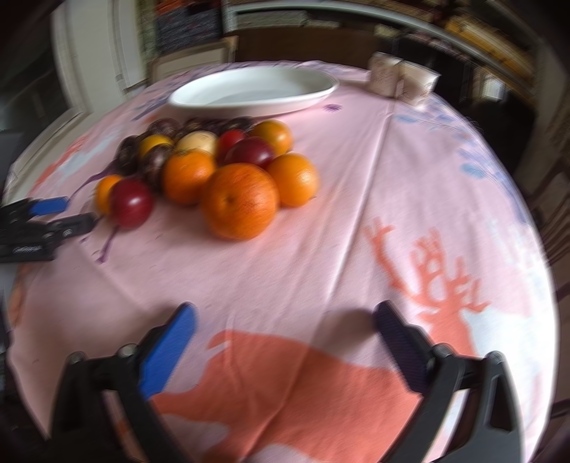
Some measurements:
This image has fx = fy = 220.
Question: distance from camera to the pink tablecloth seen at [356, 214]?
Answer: It's roughly 15.0 centimeters from the lens.

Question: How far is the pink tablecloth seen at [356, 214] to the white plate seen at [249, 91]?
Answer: They're about 30.8 centimeters apart.

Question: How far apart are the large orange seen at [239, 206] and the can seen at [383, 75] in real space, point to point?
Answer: Around 39.7 centimeters, point to point.

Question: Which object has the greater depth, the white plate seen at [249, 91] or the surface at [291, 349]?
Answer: The white plate seen at [249, 91] is more distant.

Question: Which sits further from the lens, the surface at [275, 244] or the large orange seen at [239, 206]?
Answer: The surface at [275, 244], it's more distant.

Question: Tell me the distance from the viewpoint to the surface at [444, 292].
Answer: Depth: 11.4 centimeters.

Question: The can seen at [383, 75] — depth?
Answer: Roughly 28.9 centimeters.

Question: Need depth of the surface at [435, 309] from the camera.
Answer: Somewhere near 10.8 centimeters.

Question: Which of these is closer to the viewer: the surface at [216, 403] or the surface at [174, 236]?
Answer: The surface at [216, 403], by the look of it.

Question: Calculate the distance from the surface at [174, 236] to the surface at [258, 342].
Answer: My estimate is 9.6 centimeters.

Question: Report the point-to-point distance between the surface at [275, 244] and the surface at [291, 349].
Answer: Roughly 6.4 centimeters.

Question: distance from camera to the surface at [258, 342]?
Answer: Estimated at 10.2 centimeters.

